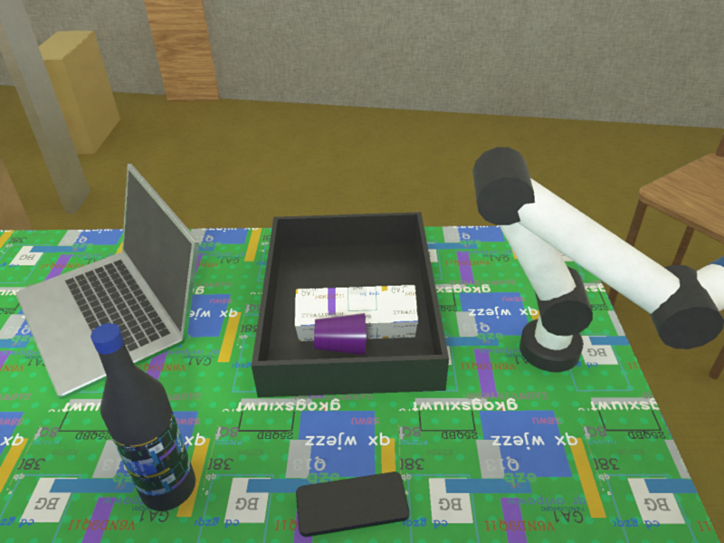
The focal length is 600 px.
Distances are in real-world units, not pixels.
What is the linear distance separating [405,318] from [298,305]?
0.594 ft

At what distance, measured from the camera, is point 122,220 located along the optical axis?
2.530 m

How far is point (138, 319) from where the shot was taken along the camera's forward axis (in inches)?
42.55

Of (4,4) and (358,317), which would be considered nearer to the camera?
(358,317)

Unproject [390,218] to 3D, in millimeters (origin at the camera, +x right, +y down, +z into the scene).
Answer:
(58, -107, 1215)

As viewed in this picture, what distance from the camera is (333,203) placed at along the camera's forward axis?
8.529 feet

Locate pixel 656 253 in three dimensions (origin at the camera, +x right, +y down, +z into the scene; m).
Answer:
(1.121, -0.067, 2.281)

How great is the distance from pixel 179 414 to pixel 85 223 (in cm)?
186.4

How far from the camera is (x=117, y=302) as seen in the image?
111.6 cm

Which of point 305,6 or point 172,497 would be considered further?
point 305,6

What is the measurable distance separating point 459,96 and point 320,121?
0.756 metres

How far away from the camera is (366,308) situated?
39.41 inches

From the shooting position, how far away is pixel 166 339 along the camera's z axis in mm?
1040

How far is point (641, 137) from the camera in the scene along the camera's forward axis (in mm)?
3013

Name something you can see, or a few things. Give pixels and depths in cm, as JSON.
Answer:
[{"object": "laptop", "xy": [118, 294], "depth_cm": 113.4}, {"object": "phone", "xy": [351, 504], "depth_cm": 80.1}]

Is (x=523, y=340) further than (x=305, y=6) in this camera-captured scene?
No

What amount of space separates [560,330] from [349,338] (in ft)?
1.073

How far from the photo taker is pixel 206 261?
48.38 inches
